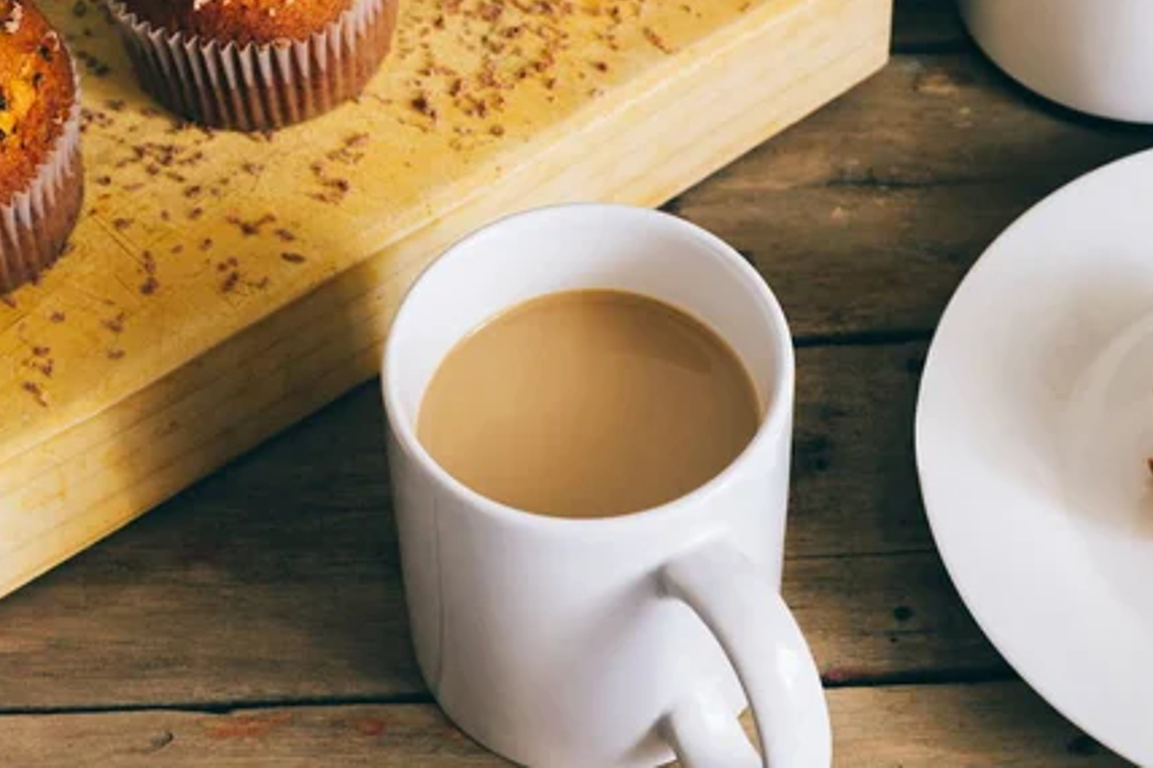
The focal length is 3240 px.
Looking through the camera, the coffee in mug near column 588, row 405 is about sixty-three centimetres away.
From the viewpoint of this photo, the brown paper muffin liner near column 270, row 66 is seventy centimetres away.
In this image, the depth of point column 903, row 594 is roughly sixty-eight centimetres.
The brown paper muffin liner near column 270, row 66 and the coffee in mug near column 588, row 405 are twelve centimetres apart.
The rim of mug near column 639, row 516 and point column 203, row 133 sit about eighteen centimetres from each other.
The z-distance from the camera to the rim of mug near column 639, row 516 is fifty-eight centimetres.
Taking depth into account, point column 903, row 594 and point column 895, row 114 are fourteen centimetres apart.
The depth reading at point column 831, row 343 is seventy-two centimetres.
